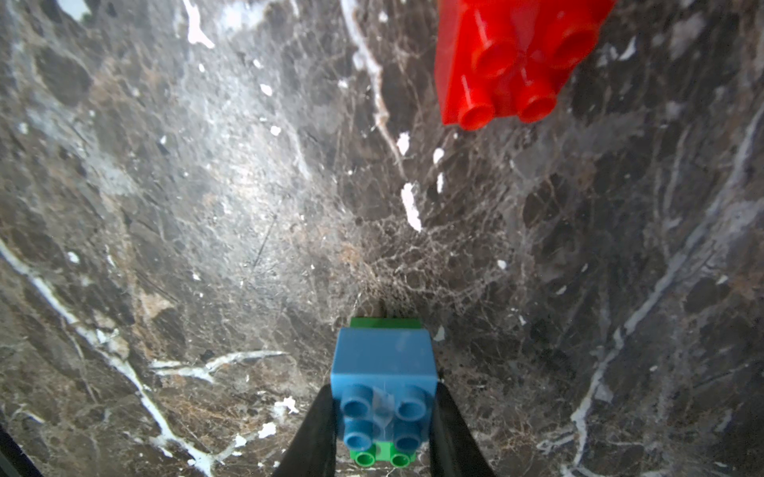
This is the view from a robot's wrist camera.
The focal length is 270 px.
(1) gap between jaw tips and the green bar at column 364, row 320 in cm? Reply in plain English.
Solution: roughly 3.2 cm
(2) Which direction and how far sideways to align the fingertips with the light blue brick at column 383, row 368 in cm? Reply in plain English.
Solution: From here, 0.1 cm to the right.
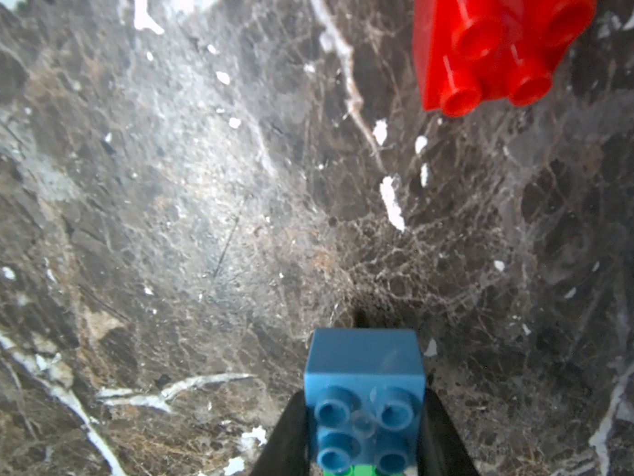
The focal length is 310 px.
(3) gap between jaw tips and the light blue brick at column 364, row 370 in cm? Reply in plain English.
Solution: roughly 2.1 cm
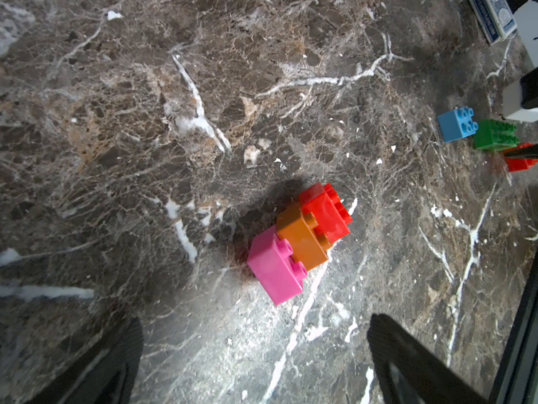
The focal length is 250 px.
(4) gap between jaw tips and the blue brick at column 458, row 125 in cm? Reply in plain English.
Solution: roughly 32.0 cm
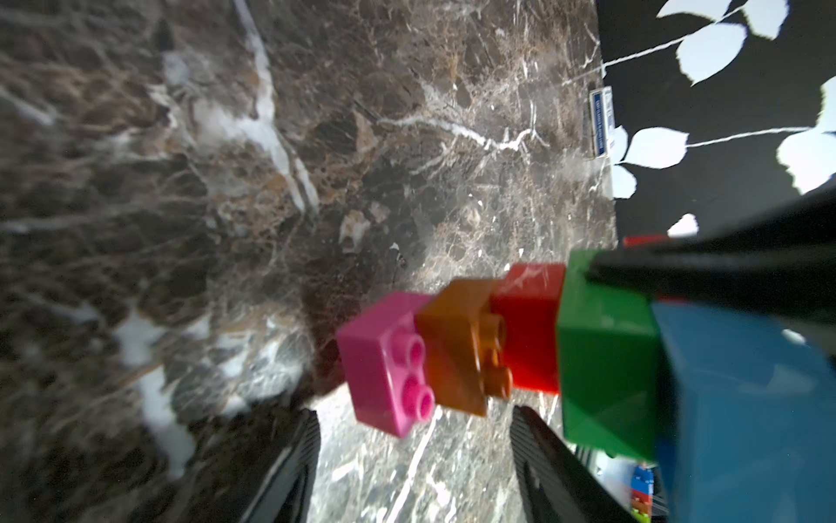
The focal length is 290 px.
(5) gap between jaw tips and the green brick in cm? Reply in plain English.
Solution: roughly 6.3 cm
